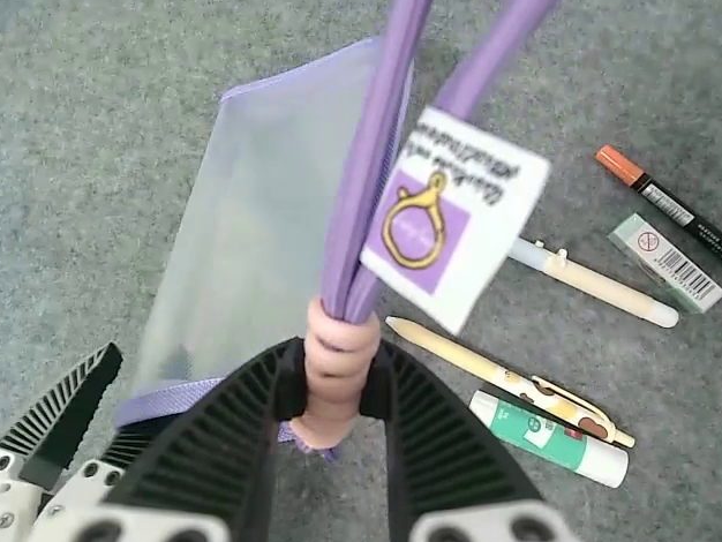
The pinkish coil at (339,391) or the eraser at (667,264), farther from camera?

the eraser

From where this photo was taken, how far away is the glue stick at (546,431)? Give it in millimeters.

268 mm

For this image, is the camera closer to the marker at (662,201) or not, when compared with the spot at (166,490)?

no

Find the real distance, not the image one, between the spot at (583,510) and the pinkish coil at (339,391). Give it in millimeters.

223 mm

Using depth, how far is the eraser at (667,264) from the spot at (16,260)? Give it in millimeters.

411 mm

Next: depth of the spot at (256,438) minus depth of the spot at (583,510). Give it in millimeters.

-181 mm

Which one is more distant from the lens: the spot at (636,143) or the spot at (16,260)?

the spot at (16,260)

